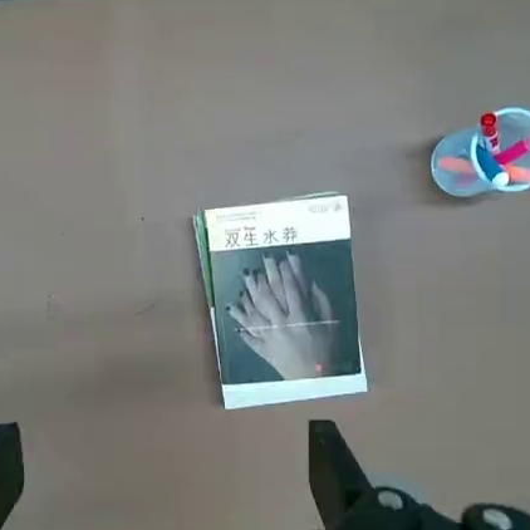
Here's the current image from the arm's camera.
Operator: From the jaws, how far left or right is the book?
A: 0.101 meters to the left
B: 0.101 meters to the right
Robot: B
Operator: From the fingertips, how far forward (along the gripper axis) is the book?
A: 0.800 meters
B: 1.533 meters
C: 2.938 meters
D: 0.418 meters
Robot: D
